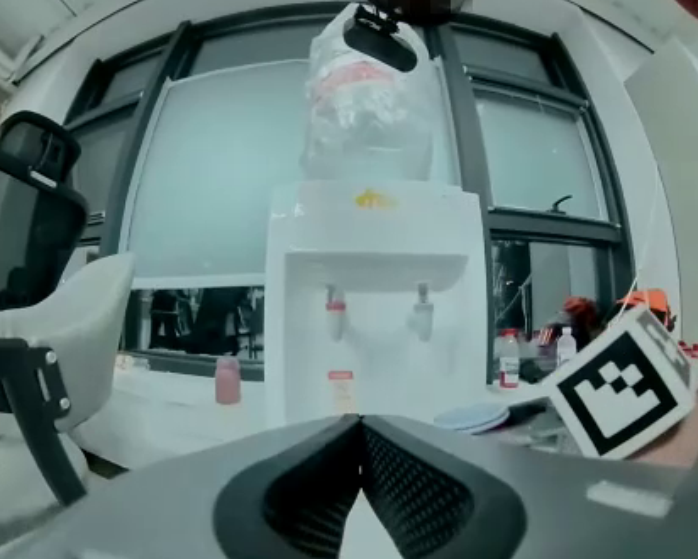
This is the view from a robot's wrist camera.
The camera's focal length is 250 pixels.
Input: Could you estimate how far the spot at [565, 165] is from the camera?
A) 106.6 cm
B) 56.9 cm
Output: A
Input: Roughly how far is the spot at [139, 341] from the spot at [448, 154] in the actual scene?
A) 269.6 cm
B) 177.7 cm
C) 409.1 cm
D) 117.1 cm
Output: B
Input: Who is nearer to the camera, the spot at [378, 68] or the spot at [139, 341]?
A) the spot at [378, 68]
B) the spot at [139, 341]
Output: A
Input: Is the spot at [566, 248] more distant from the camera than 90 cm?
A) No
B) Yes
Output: B
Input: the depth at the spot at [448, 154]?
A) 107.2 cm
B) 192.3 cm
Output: A
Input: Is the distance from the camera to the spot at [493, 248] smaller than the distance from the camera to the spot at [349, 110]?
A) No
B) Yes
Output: A
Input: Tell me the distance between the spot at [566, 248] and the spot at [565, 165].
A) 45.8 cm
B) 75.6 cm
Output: A
